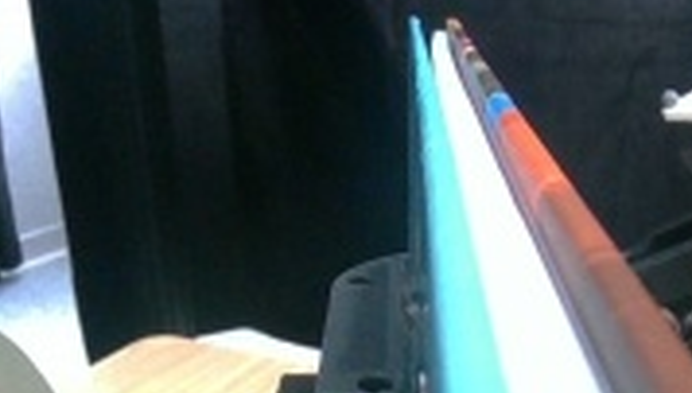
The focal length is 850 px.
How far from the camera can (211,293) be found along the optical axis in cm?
165.5

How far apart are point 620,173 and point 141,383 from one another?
852mm

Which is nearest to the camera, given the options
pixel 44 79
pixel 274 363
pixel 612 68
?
pixel 274 363

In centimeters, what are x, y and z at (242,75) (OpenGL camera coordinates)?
(-18.5, 21.4, -158.3)

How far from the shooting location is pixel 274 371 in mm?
602

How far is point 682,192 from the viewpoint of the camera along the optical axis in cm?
118.1

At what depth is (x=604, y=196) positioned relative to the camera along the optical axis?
1248 mm

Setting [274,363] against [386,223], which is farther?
[386,223]

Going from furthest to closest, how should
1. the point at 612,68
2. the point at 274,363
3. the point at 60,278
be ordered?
the point at 60,278
the point at 612,68
the point at 274,363

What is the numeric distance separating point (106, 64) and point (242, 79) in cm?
24.5

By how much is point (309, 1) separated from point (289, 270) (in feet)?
1.592

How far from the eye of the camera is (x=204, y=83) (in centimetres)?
158.0

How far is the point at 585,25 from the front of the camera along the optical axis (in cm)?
122.0

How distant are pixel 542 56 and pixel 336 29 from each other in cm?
36.3

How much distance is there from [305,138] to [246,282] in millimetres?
329

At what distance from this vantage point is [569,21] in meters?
1.230

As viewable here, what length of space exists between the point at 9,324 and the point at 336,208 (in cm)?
123.8

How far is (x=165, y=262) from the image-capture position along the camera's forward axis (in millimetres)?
1545

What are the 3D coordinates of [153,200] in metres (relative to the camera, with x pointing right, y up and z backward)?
(-0.335, -0.010, -1.505)

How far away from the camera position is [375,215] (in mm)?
1481

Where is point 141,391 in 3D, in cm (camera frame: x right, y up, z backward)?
(-14.2, -13.5, -58.2)

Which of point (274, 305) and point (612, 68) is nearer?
point (612, 68)
